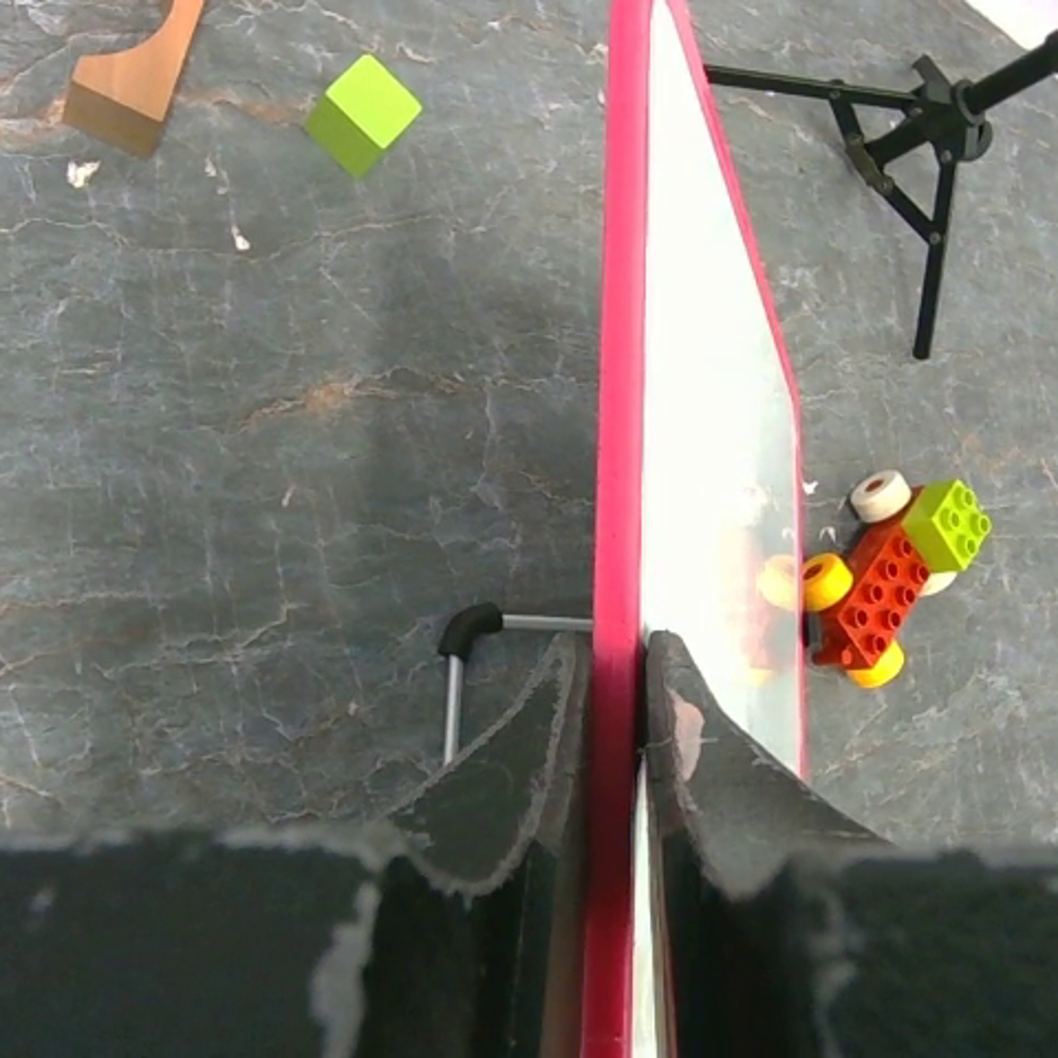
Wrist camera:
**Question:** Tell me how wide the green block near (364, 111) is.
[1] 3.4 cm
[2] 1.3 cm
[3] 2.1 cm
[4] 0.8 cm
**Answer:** 1

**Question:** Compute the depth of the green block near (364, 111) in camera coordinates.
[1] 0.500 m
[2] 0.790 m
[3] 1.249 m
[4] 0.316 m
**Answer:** 4

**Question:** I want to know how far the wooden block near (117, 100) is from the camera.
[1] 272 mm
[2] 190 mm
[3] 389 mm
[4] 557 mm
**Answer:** 1

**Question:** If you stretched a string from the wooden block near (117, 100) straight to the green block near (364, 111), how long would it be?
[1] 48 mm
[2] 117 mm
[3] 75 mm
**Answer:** 3

